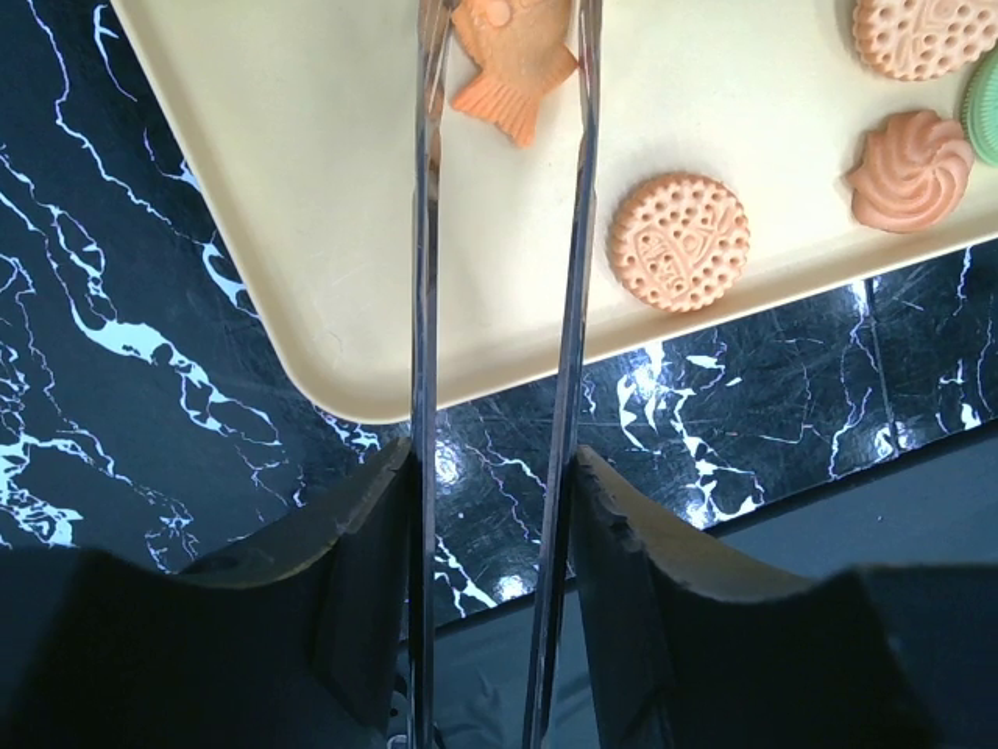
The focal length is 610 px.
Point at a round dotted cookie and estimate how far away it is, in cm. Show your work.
Position in the image: (677, 241)
Edge pixels: (608, 242), (749, 242)
Apparent span = 749 - 608 = 141 px
Physical span: about 4.9 cm
Distance = focal length * physical span / apparent span = 610 * 4.9 / 141 = 21.2 cm
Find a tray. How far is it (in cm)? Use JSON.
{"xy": [281, 188], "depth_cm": 20.8}
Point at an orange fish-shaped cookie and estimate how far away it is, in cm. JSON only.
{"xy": [507, 70], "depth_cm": 19.2}
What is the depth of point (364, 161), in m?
0.21
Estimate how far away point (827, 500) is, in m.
0.27
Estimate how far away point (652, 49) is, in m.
0.20
